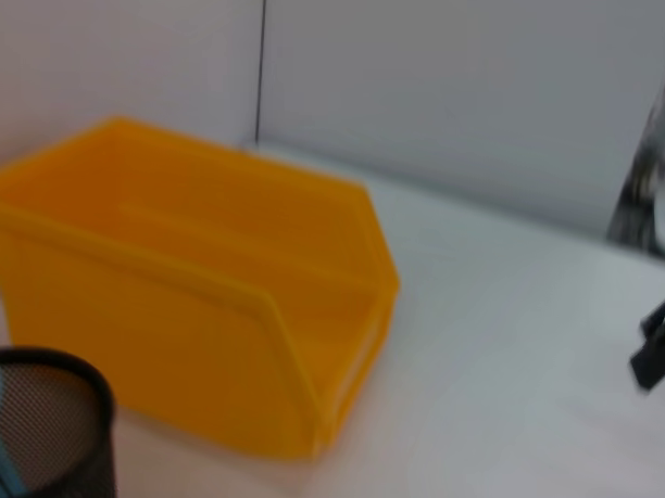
Give me the difference in range between point [270, 175] and point [274, 415], the first being farther. [inches]
2.7 inches
Camera-wise, point [14, 226] or point [402, 296], which is closer?
point [14, 226]
checking depth order, point [497, 15] or point [263, 315] nearer the camera?
point [263, 315]
What depth does the camera see point [215, 183] at, in inches?
16.3 inches
what is distance between point [402, 296] and point [215, 183]
[inches]
5.9 inches
Say how far point [497, 15] is from point [274, 415]. [inches]
17.7 inches
Q: distance between point [270, 175] and point [263, 315], in inches?
5.3 inches
